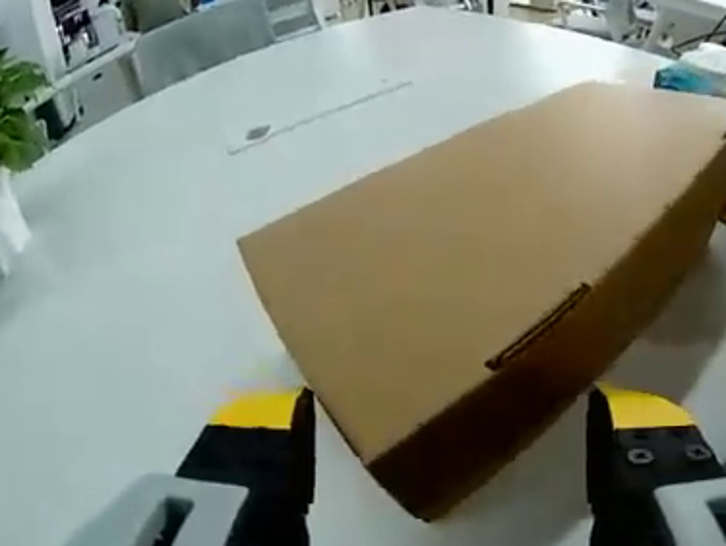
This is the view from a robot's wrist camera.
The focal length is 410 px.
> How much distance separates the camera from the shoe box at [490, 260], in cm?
Roughly 14.5 cm.
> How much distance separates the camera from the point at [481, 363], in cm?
Roughly 11.8 cm.
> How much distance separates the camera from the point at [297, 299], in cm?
Roughly 16.8 cm.
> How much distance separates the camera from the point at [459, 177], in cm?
Roughly 19.3 cm.
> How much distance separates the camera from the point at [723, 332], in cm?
Roughly 19.6 cm.
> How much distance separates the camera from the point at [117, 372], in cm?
Roughly 29.2 cm.
